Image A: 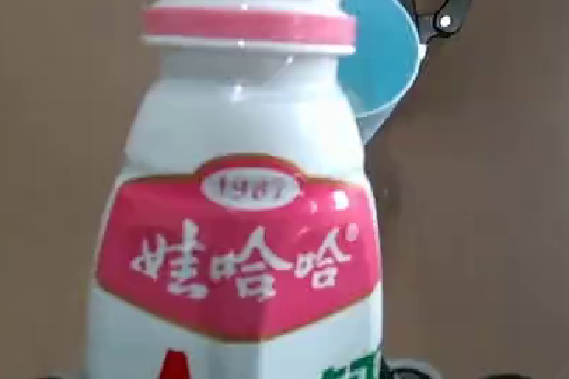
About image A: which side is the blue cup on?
Right
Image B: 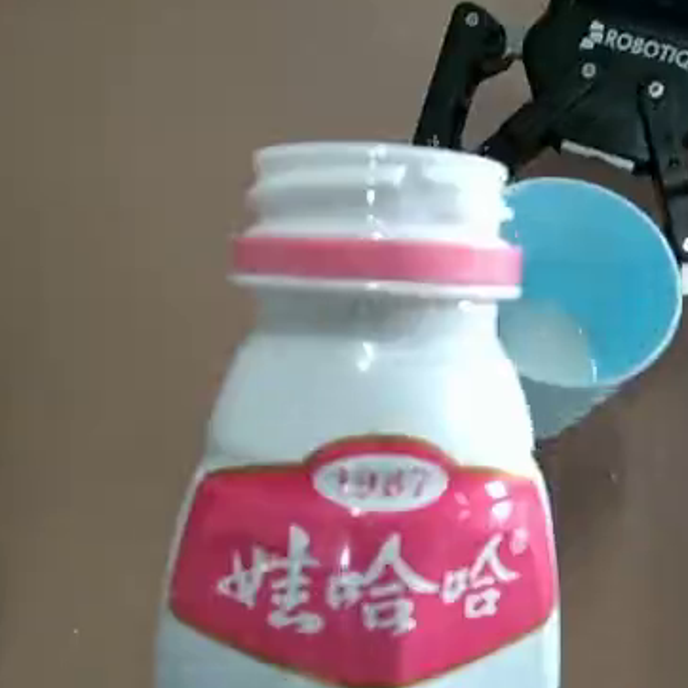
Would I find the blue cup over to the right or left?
Right
